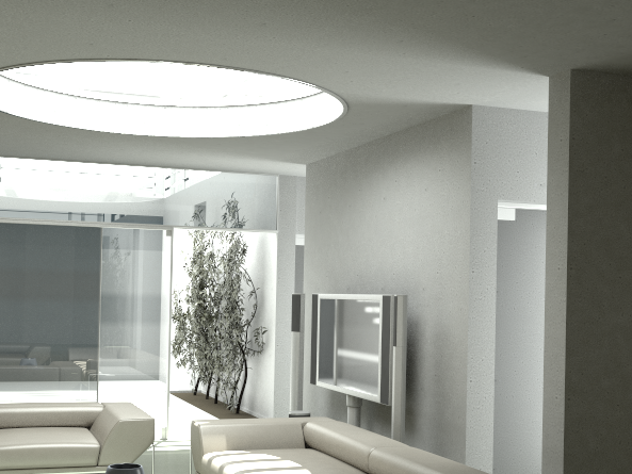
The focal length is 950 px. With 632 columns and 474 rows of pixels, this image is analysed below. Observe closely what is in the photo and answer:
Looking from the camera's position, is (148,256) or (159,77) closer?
(159,77)

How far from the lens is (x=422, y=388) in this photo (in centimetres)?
658

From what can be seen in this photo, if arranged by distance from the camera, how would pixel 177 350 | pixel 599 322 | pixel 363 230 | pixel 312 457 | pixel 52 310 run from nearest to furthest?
pixel 599 322
pixel 312 457
pixel 363 230
pixel 52 310
pixel 177 350

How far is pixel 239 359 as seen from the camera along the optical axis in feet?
36.0

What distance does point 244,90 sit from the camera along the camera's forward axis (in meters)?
7.10

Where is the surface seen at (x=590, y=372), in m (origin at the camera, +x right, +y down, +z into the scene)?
(1.49, 0.73, 5.10)

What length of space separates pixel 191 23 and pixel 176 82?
2.50 meters

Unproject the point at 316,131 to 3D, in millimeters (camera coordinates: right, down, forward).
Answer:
(-1, -800, 7233)

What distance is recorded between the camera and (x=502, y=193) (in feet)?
20.2

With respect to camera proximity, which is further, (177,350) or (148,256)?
(177,350)

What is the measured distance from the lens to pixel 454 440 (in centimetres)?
612

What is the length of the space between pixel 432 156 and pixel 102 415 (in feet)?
10.1

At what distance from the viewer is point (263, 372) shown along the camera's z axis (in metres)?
10.1

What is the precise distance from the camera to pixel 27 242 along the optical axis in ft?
29.2

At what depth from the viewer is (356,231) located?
7829mm

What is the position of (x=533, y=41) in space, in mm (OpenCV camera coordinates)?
(1045, -941, 4610)

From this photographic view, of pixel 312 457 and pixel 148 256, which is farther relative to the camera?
pixel 148 256

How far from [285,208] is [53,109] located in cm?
328

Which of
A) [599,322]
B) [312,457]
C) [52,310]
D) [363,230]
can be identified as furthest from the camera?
[52,310]

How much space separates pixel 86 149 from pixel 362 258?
8.82ft

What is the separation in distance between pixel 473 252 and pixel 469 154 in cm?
63

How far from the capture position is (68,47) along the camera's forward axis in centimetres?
490

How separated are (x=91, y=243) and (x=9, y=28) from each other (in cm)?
471
